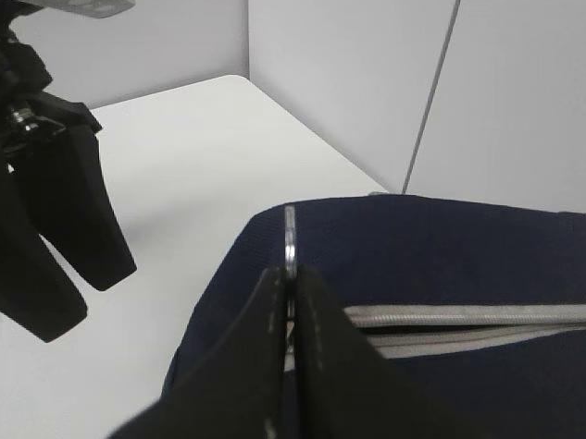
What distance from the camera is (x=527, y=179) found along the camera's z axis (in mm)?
411

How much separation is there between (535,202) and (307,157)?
0.305 meters

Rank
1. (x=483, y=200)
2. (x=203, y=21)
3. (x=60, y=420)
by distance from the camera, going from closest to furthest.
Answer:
(x=60, y=420) < (x=483, y=200) < (x=203, y=21)

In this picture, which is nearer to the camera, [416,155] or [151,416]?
[151,416]

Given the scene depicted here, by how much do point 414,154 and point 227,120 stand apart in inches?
12.34

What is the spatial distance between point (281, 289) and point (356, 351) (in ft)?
0.089

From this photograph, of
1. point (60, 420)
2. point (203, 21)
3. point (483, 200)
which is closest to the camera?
point (60, 420)

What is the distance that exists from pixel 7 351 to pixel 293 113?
20.02 inches

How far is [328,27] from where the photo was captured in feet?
1.910

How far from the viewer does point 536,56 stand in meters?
0.361

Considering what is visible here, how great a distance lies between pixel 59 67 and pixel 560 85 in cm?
65.0

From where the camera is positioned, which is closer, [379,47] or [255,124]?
[379,47]

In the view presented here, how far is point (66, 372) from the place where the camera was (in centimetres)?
39.5

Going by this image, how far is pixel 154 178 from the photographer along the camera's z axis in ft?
1.956

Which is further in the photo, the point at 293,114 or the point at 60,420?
the point at 293,114

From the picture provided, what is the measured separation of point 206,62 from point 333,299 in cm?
76.8

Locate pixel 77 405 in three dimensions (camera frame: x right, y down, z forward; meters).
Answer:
(-0.173, 0.149, 0.374)

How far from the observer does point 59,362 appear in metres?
0.401

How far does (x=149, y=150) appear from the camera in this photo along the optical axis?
0.645 m

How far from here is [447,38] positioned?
1.400ft

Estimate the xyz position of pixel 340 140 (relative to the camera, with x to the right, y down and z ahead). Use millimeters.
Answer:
(68, -114, 647)

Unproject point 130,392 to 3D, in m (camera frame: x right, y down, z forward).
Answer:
(-0.134, 0.142, 0.382)

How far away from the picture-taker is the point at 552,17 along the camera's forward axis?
0.339m
